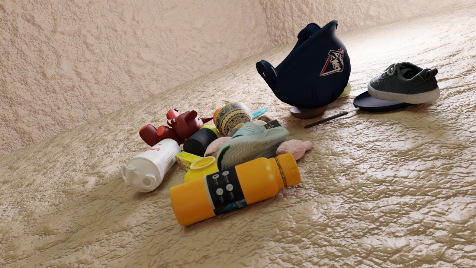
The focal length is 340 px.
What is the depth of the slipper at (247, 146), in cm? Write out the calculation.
Edges: (217, 151), (288, 133)
Actual size parallel to the image plane ≈ 15.7 cm
Size in pixels = √((288 − 217)² + (151 − 133)²) = 73 px
Distance from the camera = focal length × actual size / size in pixels = 340 × 15.7 / 73 = 73.1 cm
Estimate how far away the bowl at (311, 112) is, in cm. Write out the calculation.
Edges: (289, 110), (326, 109)
Actual size parallel to the image plane ≈ 11.0 cm
Size in pixels = √((326 − 289)² + (110 − 109)²) = 37 px
Distance from the camera = focal length × actual size / size in pixels = 340 × 11.0 / 37 = 101.1 cm
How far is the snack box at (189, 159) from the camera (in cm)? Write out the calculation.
Edges: (181, 168), (196, 155)
Actual size parallel to the image plane ≈ 5.3 cm
Size in pixels = √((196 − 181)² + (168 − 155)²) = 20 px
Distance from the camera = focal length × actual size / size in pixels = 340 × 5.3 / 20 = 90.1 cm
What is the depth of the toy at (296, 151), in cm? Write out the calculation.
Edges: (279, 145), (310, 148)
Actual size parallel to the image plane ≈ 6.9 cm
Size in pixels = √((310 − 279)² + (148 − 145)²) = 31 px
Distance from the camera = focal length × actual size / size in pixels = 340 × 6.9 / 31 = 75.7 cm
